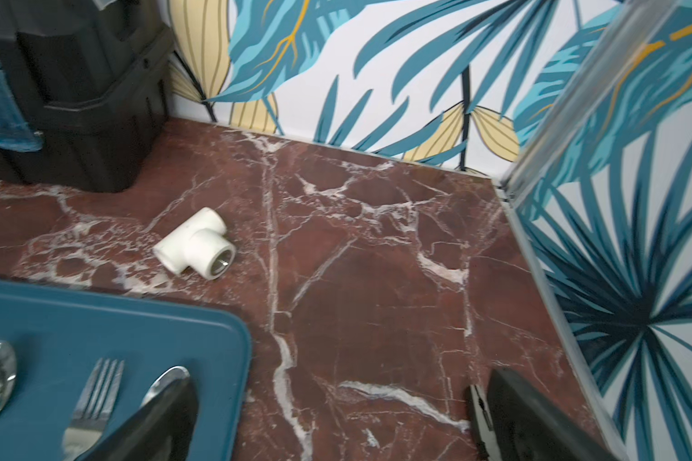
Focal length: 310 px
end effector approach distance the white pipe elbow:
0.18 m
the white pipe elbow lateral side relative to the gripper:
Left
